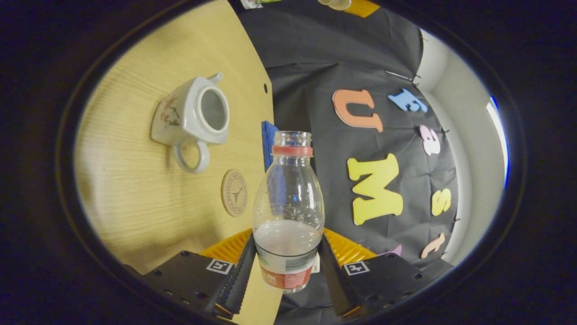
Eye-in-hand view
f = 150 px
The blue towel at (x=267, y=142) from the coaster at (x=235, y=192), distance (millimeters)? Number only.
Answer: 309
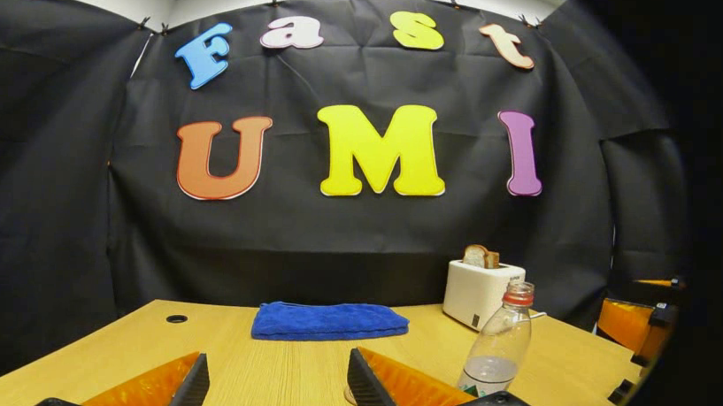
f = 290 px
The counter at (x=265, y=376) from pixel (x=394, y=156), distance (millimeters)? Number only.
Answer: 664
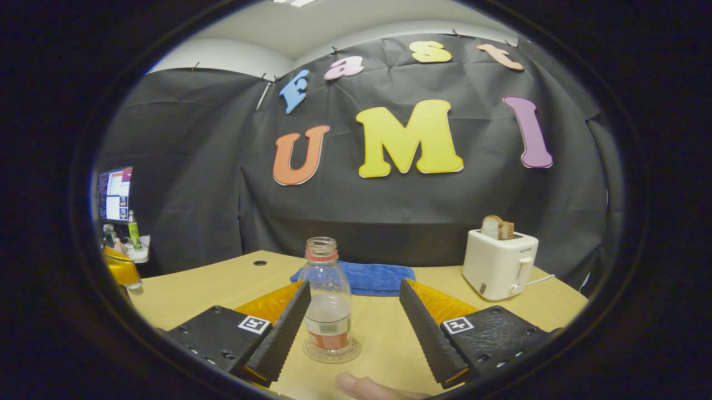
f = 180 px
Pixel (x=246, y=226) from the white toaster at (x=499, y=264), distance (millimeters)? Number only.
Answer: 1169
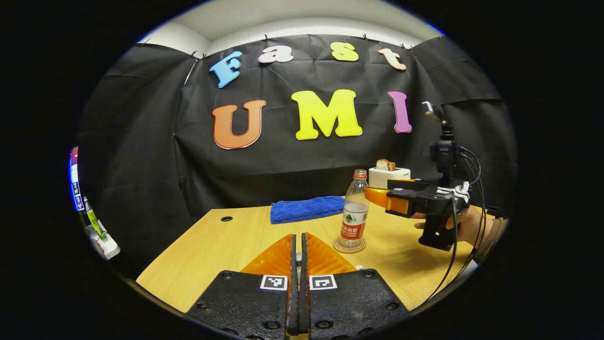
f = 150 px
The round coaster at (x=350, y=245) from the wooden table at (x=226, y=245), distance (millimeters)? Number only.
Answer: 353
